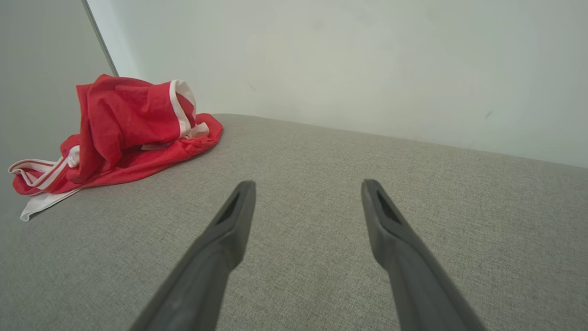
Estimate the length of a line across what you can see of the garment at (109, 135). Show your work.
Real span ~ 13.8 cm
Endpoints: (92, 83), (125, 182)
Apparent span = sqrt((125 - 92)**2 + (182 - 83)**2) = 104 px
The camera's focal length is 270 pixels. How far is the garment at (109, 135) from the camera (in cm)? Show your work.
Distance = focal length * real span / apparent span = 270 * 13.8 / 104 = 35.8 cm
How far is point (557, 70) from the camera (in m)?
0.374
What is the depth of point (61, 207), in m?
0.337
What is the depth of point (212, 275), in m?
0.071
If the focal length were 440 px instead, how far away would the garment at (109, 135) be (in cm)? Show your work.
Distance = focal length * real span / apparent span = 440 * 13.8 / 104 = 58.4 cm
